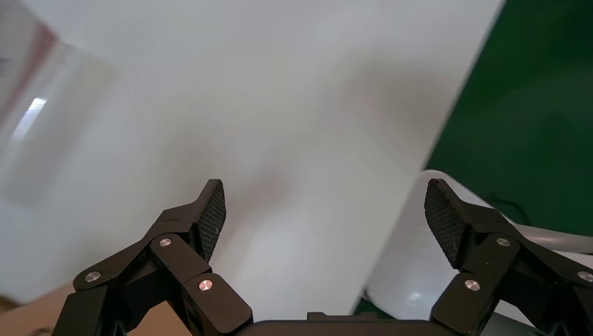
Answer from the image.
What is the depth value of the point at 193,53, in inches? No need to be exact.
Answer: 15
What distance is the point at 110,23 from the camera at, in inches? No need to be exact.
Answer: 14
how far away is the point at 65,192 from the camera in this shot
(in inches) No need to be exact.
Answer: 13
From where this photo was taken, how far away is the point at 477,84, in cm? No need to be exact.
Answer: 140
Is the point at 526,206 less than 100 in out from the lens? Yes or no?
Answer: yes
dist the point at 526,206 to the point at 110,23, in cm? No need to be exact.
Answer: 175
